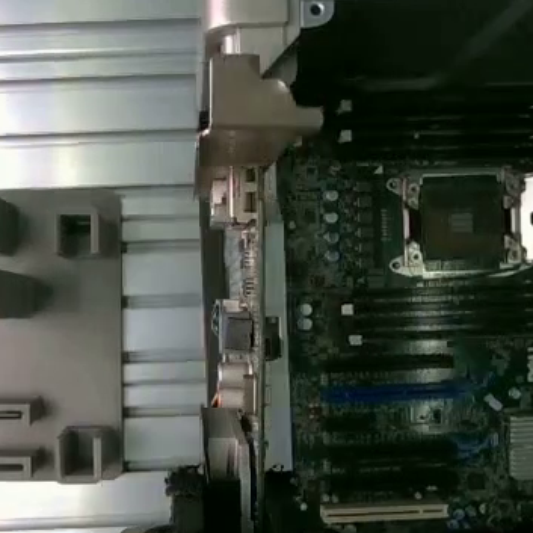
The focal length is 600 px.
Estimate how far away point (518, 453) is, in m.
0.412
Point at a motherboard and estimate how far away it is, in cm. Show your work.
Pixel: (473, 289)
Edge pixels: (467, 142), (487, 528)
Size in pixels = √((487 − 467)² + (528 − 142)²) = 387 px
Physical size ≈ 27.0 cm
Depth = focal length × physical size / size in pixels = 600 × 27.0 / 387 = 41.9 cm
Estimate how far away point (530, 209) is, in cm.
40.0
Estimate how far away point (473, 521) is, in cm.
41.4
